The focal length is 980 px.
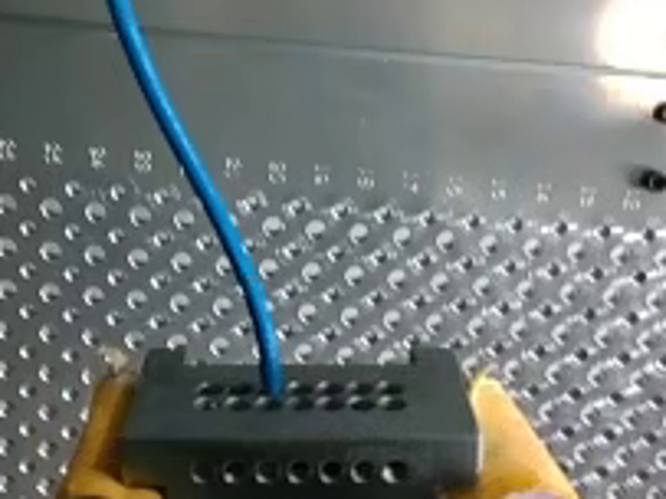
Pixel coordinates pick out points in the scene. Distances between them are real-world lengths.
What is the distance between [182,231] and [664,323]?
0.229 meters

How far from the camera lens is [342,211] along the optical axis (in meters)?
0.450

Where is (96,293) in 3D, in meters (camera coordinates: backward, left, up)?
(-0.452, 0.109, -0.020)

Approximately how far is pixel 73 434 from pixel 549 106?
26.9 cm

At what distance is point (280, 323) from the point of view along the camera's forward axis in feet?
1.509

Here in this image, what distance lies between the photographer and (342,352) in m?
0.467

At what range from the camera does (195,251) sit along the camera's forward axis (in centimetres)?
44.7

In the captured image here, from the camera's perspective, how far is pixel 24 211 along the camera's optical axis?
0.438 m

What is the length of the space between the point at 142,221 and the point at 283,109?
3.21 inches

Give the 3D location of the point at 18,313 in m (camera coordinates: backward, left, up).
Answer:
(-0.452, 0.146, -0.030)

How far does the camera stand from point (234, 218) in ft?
1.457

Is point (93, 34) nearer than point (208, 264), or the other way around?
point (93, 34)

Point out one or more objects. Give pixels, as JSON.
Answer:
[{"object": "grey connector block", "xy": [306, 474]}, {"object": "blue cable", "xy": [159, 103]}]

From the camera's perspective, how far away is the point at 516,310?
0.464m

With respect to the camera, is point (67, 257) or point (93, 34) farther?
point (67, 257)

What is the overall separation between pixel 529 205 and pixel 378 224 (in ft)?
0.224

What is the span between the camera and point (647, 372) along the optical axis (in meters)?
0.477

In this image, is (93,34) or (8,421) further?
(8,421)
